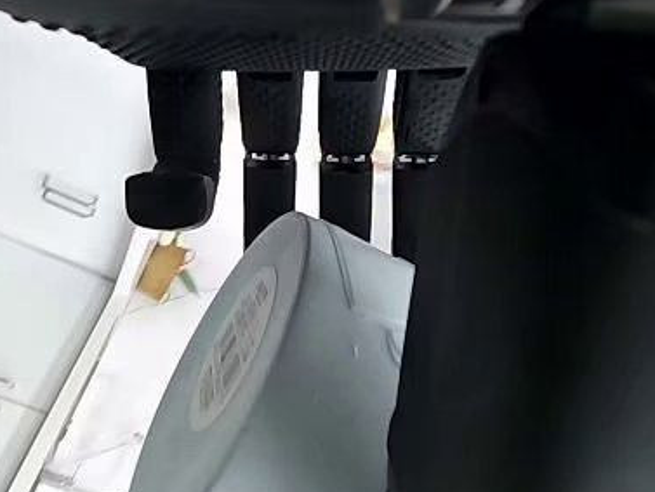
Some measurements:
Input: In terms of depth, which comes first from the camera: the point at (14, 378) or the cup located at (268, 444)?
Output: The cup located at (268, 444), it seems.
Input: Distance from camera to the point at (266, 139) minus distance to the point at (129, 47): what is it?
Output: by 6.6 cm
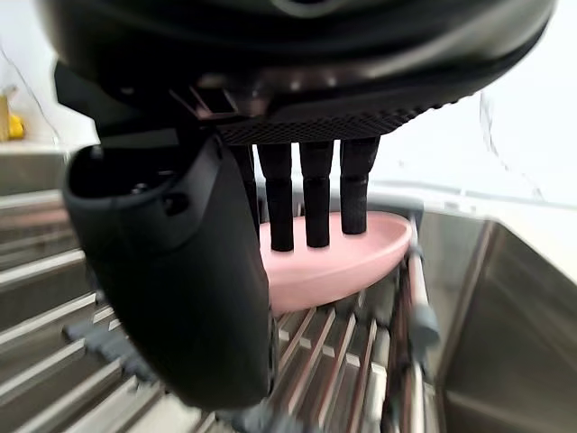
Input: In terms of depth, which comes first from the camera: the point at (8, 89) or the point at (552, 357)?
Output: The point at (552, 357), it seems.
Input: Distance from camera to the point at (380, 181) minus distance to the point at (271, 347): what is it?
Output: by 34.0 cm
